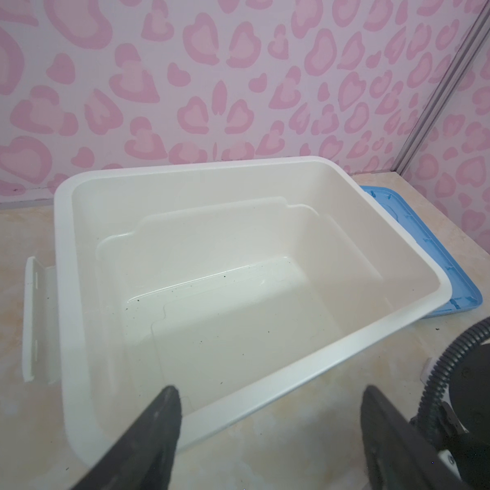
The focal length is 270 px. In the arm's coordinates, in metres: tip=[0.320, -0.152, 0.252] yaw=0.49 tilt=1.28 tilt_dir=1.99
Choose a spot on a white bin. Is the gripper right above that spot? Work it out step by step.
White bin: pixel (236, 272)
Spot straight below the gripper: below the picture
Error right in the picture ≈ 0.008 m
Error up in the picture ≈ 0.254 m
Picture right, in the arm's axes = (cos(yaw), sin(yaw)) = (cos(0.49), sin(0.49)) = (0.882, 0.471)
Picture up, in the arm's axes = (-sin(yaw), cos(yaw)) = (-0.471, 0.882)
Move = error right × picture right + error up × picture up = 0.008 × (0.882, 0.471) + 0.254 × (-0.471, 0.882) = (-0.113, 0.228) m
New position = tip + move = (0.320, -0.152) + (-0.113, 0.228) = (0.207, 0.076) m
Length of the move = √((-0.113)² + 0.228²) = 0.254 m
Lined up (within 0.02 m)? 0.254 ≥ 0.02, so no
